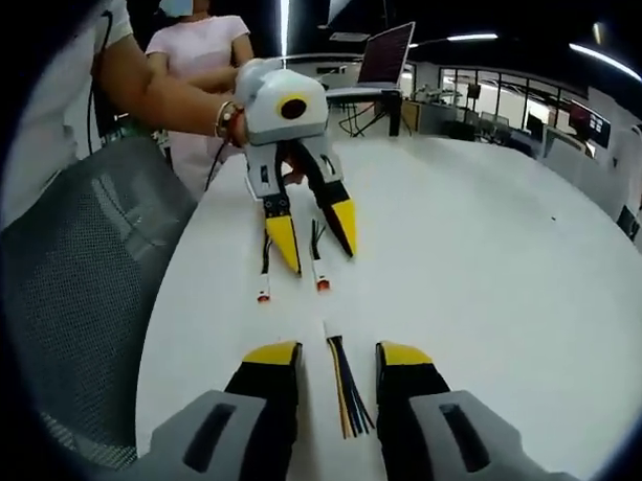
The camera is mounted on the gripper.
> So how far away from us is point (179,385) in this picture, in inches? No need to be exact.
About 4 in
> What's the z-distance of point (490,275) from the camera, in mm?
About 163 mm
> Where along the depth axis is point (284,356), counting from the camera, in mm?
About 91 mm
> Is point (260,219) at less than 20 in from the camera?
Yes
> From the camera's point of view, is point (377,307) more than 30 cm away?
No
